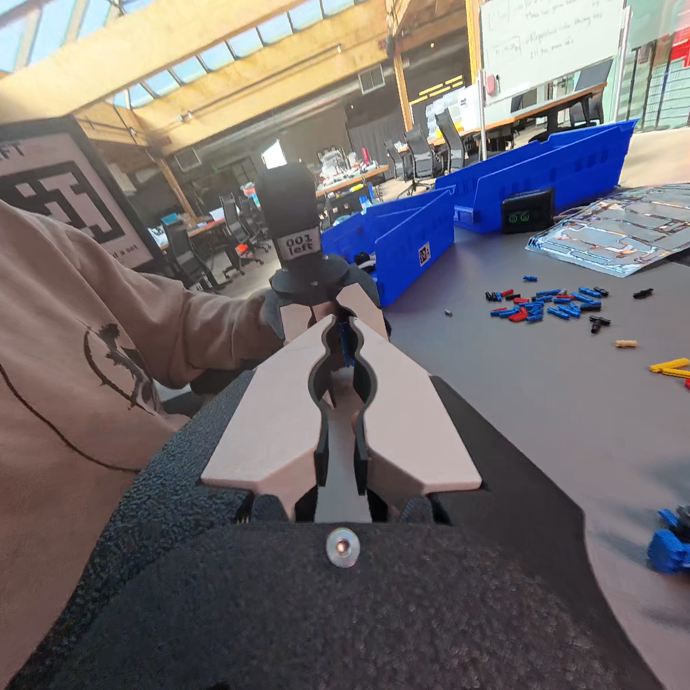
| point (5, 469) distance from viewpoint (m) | 0.18 |
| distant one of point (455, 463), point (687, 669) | point (687, 669) |
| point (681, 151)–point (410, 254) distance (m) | 4.09 |
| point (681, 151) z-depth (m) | 2.68 |
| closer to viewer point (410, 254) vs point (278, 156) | point (410, 254) |
